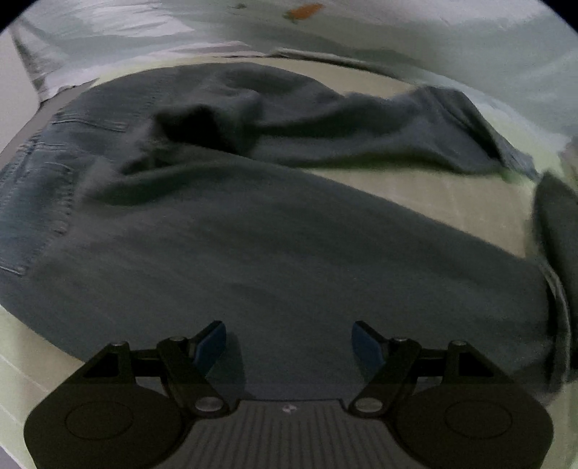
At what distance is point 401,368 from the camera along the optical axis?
7.7cm

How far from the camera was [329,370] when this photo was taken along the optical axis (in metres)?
0.166

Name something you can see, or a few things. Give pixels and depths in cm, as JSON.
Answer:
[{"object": "pale green worktop", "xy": [452, 202], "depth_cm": 25.9}]

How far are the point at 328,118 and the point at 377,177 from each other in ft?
0.296

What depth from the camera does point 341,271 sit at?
0.199 m

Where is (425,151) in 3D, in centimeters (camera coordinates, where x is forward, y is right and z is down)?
(27.1, 15.9, -13.1)

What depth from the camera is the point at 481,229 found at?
246 millimetres

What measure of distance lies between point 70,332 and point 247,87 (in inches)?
13.58

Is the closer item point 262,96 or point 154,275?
point 154,275

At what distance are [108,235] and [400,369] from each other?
0.786 ft

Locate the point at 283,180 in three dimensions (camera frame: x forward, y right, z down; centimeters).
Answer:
(23.2, -0.7, -7.3)

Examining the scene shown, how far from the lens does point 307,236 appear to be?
0.686 ft

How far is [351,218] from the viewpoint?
0.221 m

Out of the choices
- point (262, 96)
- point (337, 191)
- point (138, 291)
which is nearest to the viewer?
point (138, 291)

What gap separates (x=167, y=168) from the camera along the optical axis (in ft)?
0.712

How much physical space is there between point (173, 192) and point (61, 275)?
0.130 m

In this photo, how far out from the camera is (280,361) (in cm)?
16.7

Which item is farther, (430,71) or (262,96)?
(430,71)
